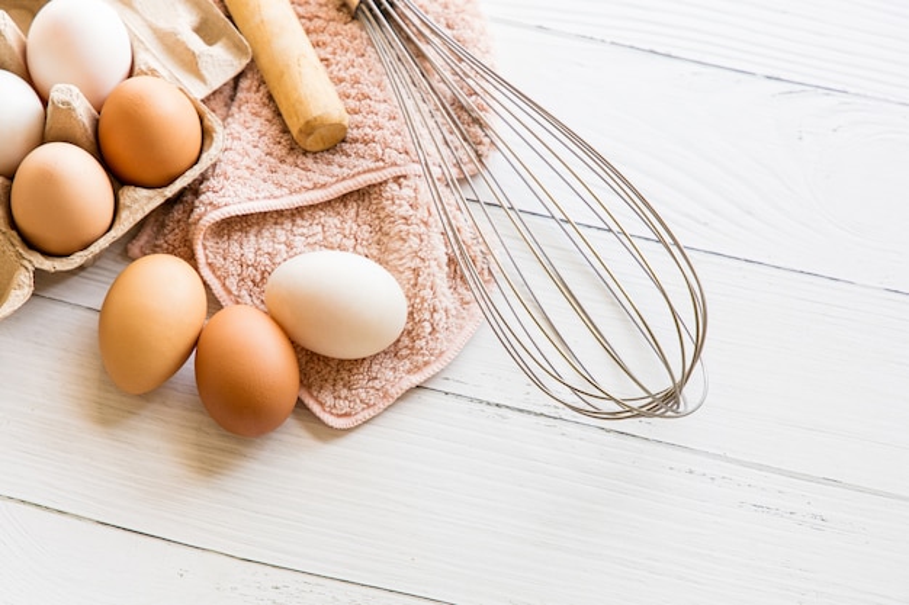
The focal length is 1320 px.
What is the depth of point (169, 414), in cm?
53.9
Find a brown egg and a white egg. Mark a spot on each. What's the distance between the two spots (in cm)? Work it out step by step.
Brown egg: at (151, 321), depth ~ 50.7 cm
White egg: at (337, 303), depth ~ 51.7 cm
Offset across the image ~ 7.1 cm
Depth offset = 51.7 - 50.7 = 1.0 cm
Distance = sqrt(offset across the image**2 + depth offset**2) = sqrt(7.1**2 + 1.0**2) = 7.2 cm
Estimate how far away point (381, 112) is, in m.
0.561
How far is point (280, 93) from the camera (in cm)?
55.3
